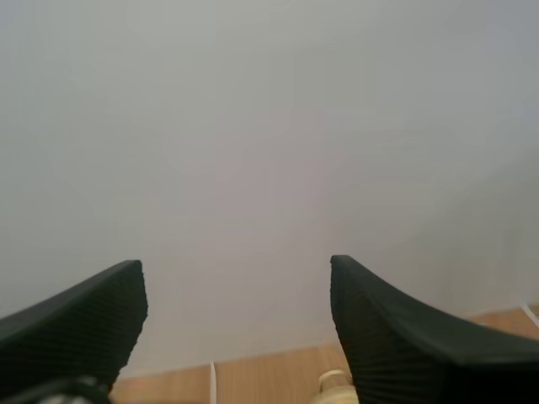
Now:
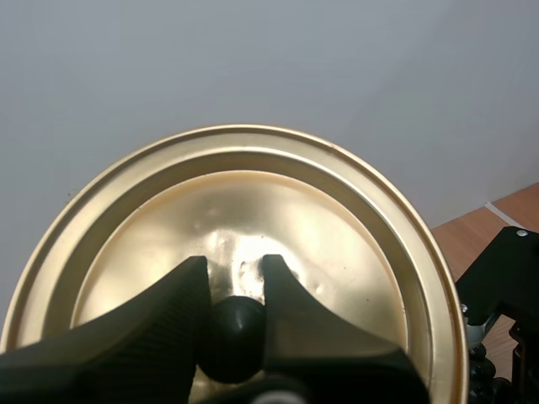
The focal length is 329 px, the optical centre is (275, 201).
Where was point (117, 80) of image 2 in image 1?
[266, 197]
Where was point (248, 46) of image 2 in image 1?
[354, 185]
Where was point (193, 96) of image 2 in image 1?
[309, 209]
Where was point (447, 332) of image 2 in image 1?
out of view
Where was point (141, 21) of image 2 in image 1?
[291, 169]
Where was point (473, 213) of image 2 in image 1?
[513, 311]
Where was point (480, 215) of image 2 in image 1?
[519, 315]
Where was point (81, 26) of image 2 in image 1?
[257, 169]
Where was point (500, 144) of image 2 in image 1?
out of view
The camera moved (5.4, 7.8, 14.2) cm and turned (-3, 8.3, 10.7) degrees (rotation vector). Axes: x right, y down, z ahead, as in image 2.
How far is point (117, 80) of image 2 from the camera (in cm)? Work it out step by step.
Same point in image 1: (266, 197)
Lens distortion: small
Without the rotation = (266, 197) rotated by (3, -8.3, -10.7) degrees = (216, 186)
Disparity in y = 186 - 80 = 106 px
Pixels from centre = 186 - 201 = -15 px
Depth = (focal length × move down - pixels from centre × move ahead) / disparity = (329 × 7.8 - (-15) × 14.2) / 106 = (2566.2 - (-213)) / 106 = 2779.2 / 106 = 26.2 cm
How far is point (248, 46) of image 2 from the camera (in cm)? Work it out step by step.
Same point in image 1: (354, 185)
Lens distortion: small
Without the rotation = (354, 185) rotated by (3, -8.3, -10.7) degrees = (300, 159)
Disparity in y = 159 - 46 = 113 px
Pixels from centre = 159 - 201 = -42 px
Depth = (focal length × move down - pixels from centre × move ahead) / disparity = (329 × 7.8 - (-42) × 14.2) / 113 = (2566.2 - (-596.4)) / 113 = 3162.6 / 113 = 28.0 cm
